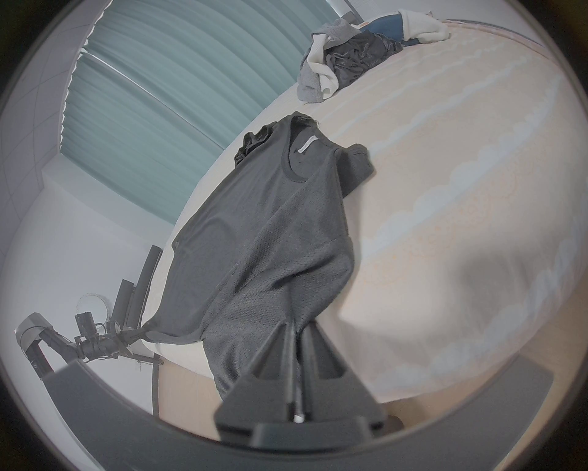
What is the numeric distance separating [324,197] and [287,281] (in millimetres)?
65

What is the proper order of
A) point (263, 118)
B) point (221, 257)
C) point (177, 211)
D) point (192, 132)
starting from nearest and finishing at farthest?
point (221, 257), point (263, 118), point (192, 132), point (177, 211)

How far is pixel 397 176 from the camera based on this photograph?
97 millimetres

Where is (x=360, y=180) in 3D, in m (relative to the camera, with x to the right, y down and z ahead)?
(0.051, -0.042, 0.111)

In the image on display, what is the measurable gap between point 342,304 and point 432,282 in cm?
5.0

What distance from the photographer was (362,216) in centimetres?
10.3

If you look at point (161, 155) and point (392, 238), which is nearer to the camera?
point (392, 238)

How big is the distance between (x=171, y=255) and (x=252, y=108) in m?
1.435

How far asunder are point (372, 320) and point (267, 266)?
0.086 meters

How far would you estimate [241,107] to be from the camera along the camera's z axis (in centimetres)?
119.4

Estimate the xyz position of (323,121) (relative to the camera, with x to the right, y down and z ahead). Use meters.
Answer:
(0.048, -0.182, 0.217)

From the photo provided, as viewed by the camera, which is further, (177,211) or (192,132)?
(177,211)

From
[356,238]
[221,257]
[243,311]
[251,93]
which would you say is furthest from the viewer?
[251,93]

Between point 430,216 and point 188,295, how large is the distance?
344 millimetres

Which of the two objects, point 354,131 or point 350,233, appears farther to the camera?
point 354,131

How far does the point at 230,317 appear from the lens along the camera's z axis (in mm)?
134

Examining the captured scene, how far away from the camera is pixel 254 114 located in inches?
50.02

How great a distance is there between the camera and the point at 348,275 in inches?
3.62

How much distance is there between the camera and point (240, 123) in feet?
4.293

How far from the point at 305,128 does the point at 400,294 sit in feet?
0.885

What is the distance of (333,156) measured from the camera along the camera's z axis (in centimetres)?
11.3

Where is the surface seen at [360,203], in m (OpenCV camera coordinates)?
(0.048, -0.023, 0.108)

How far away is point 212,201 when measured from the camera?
397 mm
